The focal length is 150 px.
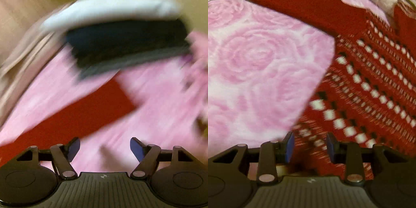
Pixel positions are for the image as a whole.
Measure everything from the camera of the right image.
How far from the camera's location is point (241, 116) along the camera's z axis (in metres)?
0.19

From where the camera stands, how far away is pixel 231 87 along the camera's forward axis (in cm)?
19.8

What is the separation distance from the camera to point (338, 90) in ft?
0.80

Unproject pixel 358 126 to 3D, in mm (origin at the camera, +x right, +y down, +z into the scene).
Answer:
(77, 37, 238)

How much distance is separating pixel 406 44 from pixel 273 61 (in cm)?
40.7

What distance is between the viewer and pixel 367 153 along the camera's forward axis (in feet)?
0.30

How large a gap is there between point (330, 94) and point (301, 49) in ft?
0.34

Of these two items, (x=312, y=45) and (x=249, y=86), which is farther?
(x=312, y=45)

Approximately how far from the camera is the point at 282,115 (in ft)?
0.70

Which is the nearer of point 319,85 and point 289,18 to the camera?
point 319,85

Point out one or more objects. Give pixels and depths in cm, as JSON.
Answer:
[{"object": "red knitted sweater", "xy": [384, 91], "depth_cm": 28.4}, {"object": "bed", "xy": [243, 74], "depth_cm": 21.0}]

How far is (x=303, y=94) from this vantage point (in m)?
0.23

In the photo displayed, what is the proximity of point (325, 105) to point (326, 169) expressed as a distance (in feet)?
0.31

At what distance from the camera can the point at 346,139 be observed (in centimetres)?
22.4

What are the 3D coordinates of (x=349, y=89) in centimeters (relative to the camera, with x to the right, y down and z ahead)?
(6.3, -2.4, 25.1)

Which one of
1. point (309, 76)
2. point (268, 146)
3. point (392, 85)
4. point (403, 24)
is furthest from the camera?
point (403, 24)

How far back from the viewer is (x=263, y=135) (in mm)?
194

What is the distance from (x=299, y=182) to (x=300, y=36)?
276mm
